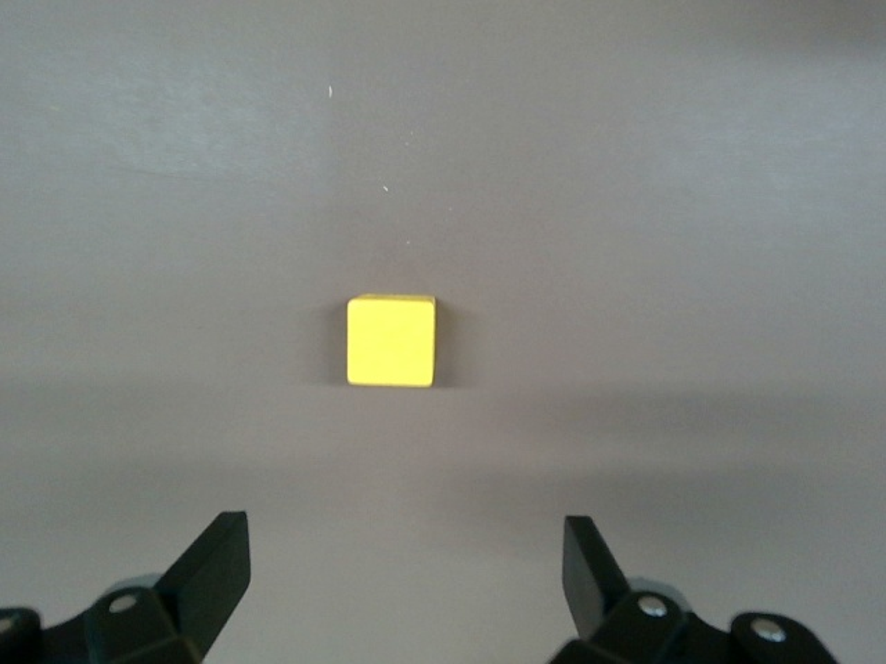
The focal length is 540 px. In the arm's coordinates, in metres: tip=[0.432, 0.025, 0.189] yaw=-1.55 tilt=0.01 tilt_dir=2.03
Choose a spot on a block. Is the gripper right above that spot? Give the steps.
Block: at (391, 342)
Spot straight below the gripper: (430, 387)
Error right in the image: about -0.020 m
Error up in the image: about 0.038 m
Image right, in the arm's axes = (cos(yaw), sin(yaw)) = (cos(-1.55), sin(-1.55)) = (0.021, -1.000)
Image up, in the arm's axes = (-sin(yaw), cos(yaw)) = (1.000, 0.021)
Move = error right * image right + error up * image up = -0.020 * (0.021, -1.000) + 0.038 * (1.000, 0.021) = (0.038, 0.021) m
New position = tip + move = (0.432, 0.025) + (0.038, 0.021) = (0.470, 0.046) m
Distance to move = sqrt(0.038^2 + 0.021^2) = 0.043 m
Lined up (within 0.02 m)? 0.043 >= 0.02, so no
